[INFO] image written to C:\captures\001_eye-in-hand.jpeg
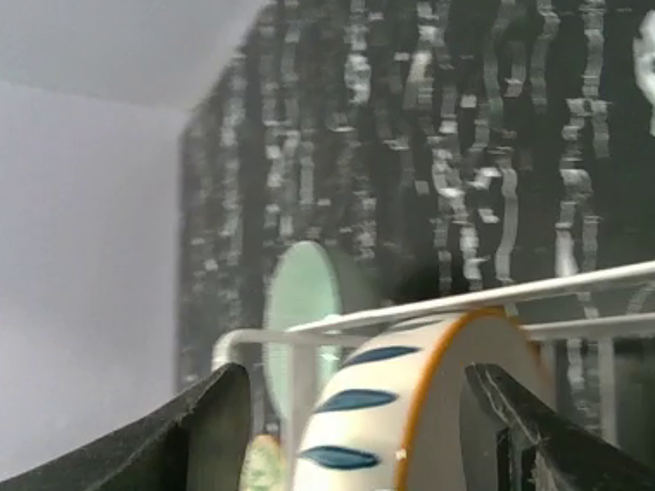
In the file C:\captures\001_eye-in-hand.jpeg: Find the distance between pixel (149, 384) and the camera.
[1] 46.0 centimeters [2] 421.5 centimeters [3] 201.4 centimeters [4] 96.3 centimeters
[4]
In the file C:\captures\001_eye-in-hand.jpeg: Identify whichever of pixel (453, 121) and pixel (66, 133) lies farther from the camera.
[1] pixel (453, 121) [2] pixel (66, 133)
[2]
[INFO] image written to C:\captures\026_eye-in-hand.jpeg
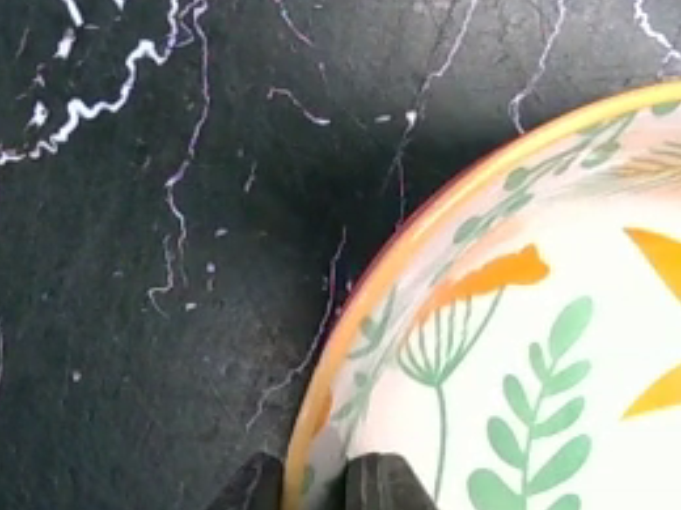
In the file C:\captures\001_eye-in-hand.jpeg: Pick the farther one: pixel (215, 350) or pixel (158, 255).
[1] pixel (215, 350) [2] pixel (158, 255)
[2]
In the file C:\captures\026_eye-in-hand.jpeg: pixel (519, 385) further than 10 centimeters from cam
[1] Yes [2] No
[1]
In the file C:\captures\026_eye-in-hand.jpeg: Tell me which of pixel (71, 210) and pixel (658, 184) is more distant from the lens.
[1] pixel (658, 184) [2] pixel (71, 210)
[2]
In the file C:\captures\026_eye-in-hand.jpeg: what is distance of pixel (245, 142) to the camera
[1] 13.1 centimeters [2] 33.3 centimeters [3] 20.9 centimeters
[3]
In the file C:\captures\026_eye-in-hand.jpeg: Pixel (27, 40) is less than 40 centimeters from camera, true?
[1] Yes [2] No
[1]
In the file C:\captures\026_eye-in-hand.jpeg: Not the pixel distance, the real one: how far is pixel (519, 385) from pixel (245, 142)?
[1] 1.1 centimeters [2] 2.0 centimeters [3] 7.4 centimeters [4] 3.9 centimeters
[3]
